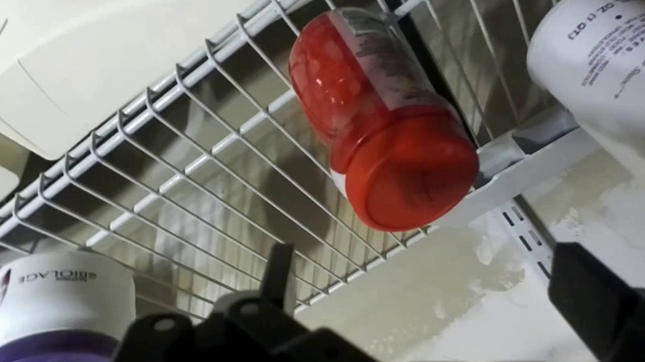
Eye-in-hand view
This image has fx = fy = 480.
the depth at the spot at (212, 345) in centimeters? Digits only.
11.0

the depth at the shelf rods seen at (176, 176) in centimeters? Digits only.
34.5

the depth at the bottle seen at (366, 96) in centimeters? Digits only.
23.2

the depth at the spot at (471, 213) in centimeters? Digits only.
44.9

the depth at the wall seen at (423, 310) in centimeters? Digits only.
48.1

